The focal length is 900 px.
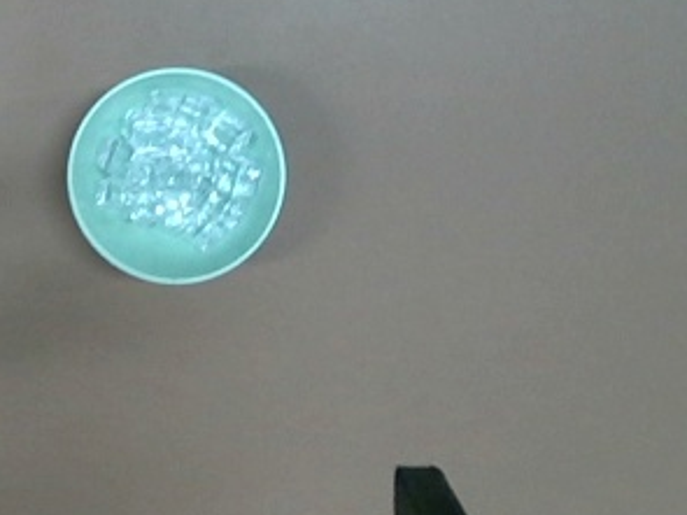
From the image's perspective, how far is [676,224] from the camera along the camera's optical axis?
0.673m

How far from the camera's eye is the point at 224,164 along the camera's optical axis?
0.581 m

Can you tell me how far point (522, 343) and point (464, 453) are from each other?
0.089 meters

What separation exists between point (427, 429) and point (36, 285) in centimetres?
29.5

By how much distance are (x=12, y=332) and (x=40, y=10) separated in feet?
0.725

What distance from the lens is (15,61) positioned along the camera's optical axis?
1.841 feet

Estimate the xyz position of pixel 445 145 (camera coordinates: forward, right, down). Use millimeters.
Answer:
(629, 68, -77)

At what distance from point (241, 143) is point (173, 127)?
1.77 inches

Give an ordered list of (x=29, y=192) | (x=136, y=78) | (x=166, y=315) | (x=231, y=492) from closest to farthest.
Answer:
(x=136, y=78) → (x=29, y=192) → (x=166, y=315) → (x=231, y=492)

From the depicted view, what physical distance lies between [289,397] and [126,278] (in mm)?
143

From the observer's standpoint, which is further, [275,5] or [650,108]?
[650,108]

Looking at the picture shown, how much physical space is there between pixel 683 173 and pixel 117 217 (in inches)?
15.36

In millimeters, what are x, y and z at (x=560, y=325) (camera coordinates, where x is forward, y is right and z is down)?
(675, 149, 45)

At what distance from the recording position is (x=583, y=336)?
0.681 m

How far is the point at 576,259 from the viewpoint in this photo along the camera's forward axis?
665 millimetres

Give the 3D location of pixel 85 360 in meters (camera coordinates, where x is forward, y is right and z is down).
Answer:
(0.618, -0.179, 0.072)

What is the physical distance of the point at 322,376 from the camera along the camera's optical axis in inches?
25.67

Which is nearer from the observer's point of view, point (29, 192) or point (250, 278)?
point (29, 192)

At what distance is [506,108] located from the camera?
0.630 metres

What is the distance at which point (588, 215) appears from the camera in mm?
659

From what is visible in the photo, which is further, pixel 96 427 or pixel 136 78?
pixel 96 427

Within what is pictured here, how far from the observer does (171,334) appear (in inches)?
24.61

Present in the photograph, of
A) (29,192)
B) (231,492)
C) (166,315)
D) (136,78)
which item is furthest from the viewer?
(231,492)
